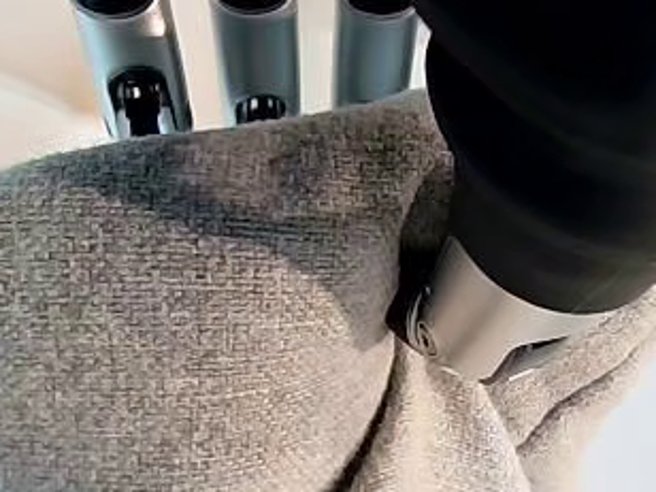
Input: Tell me the distance from the camera to the spot at [369, 113].
Output: 8.5 centimetres
Input: Distance of the spot at [369, 113] relative to the spot at [156, 43]?
Output: 6.8 centimetres
Input: The spot at [301, 171] is how far from the camera?
Output: 7.8 centimetres
Input: Let me know whether the spot at [156, 43] is farther from the camera than 23 centimetres. (yes/no)
Output: No
Input: Estimate how far the spot at [73, 433] lies from the spot at [309, 192] in the physical scene.
Output: 3.7 centimetres
Input: Estimate depth: the spot at [288, 273].
Output: 7.4 centimetres
Input: Tell me if the spot at [309, 192] is nearer to the camera than 4.4 centimetres. (yes/no)
Output: No
